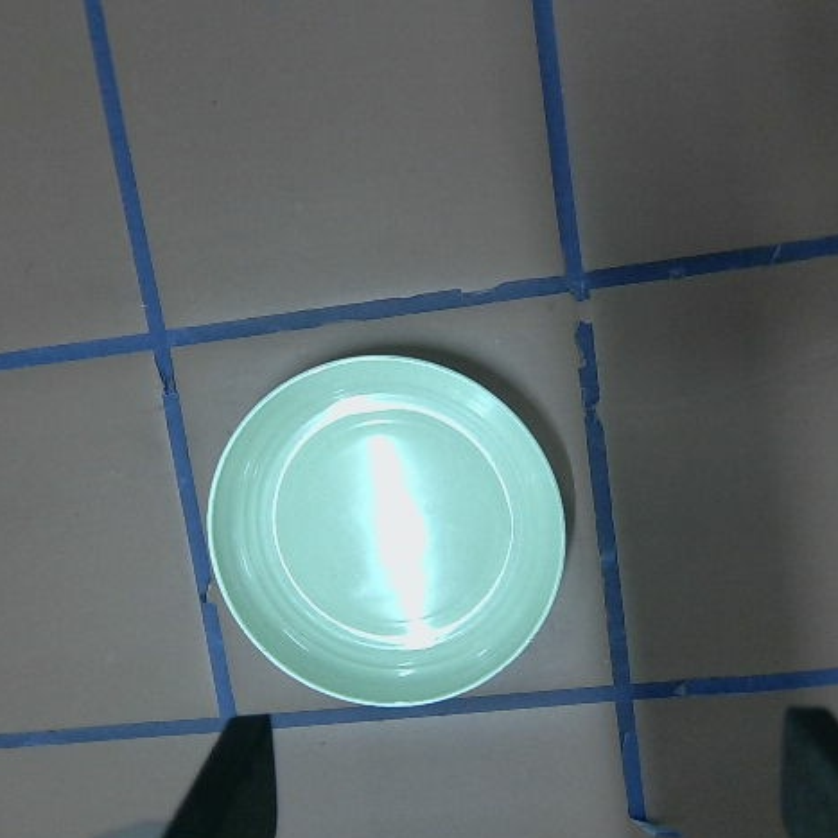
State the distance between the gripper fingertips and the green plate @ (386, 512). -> Around 0.329 m, I'd say.
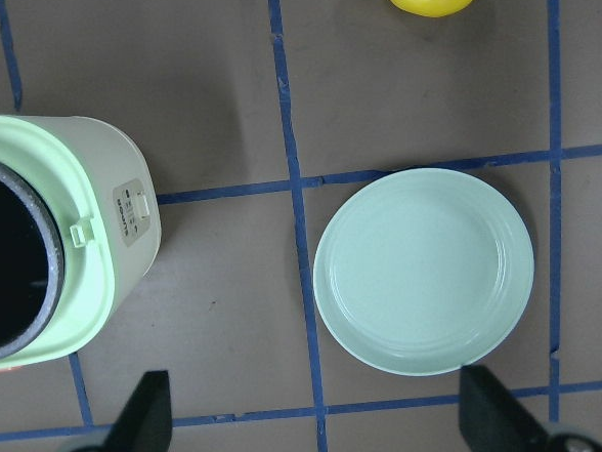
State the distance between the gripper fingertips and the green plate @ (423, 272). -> Around 0.318 m, I'd say.
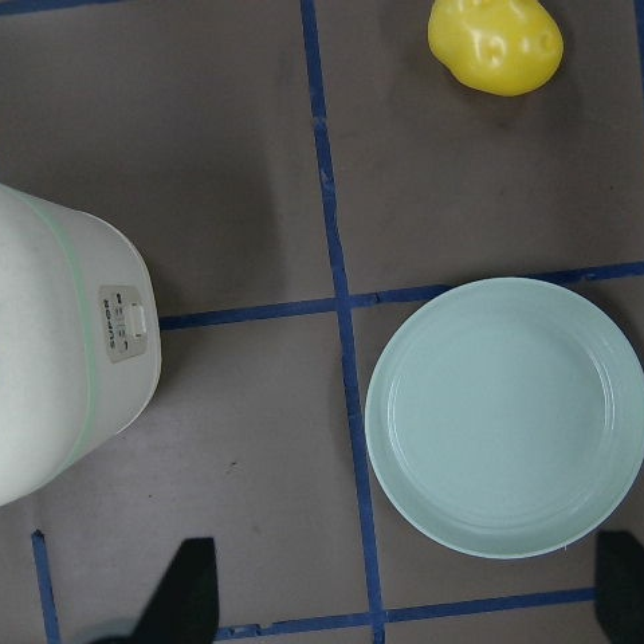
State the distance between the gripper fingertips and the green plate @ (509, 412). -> Around 0.311 m, I'd say.
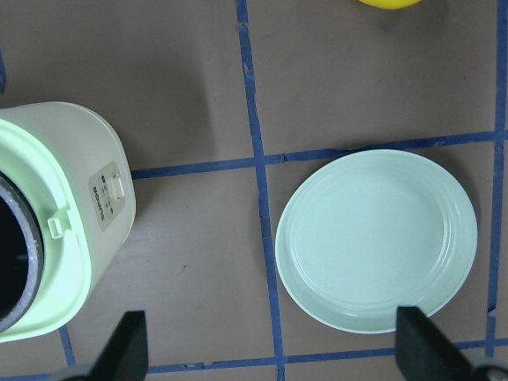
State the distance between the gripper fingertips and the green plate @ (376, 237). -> Around 0.296 m, I'd say.
